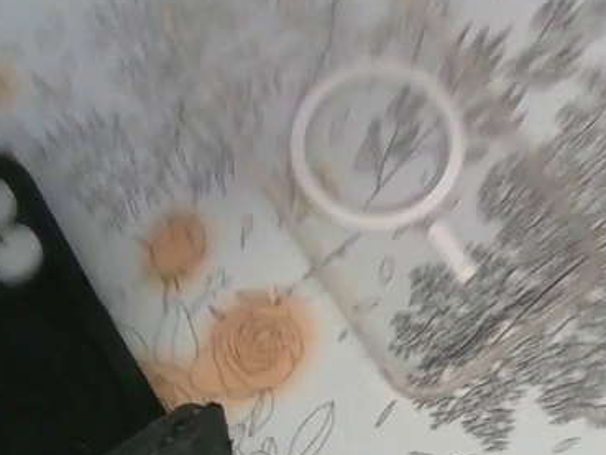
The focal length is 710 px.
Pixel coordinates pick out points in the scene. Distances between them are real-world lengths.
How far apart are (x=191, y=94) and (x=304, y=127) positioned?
0.125ft

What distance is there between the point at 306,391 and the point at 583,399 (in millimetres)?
84

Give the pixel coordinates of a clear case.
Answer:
(509, 286)

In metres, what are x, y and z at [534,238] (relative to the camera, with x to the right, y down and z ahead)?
(0.073, 0.004, 0.216)

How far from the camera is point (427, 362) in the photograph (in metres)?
0.21

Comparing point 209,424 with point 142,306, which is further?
point 142,306

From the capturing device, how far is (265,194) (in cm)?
23.0

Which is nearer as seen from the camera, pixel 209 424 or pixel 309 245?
pixel 209 424

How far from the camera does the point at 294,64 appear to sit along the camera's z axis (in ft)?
0.77

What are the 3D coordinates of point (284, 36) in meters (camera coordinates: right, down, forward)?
(-0.005, -0.063, 0.238)

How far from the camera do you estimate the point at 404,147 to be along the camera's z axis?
0.23 metres

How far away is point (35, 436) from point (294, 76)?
0.13 m

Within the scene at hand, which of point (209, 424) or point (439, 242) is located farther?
point (439, 242)

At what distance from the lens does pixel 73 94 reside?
24.4cm

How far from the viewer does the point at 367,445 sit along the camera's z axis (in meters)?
0.21

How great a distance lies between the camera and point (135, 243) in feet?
0.77

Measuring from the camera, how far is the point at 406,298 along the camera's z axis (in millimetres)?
219

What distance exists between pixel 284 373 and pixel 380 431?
3.3 centimetres
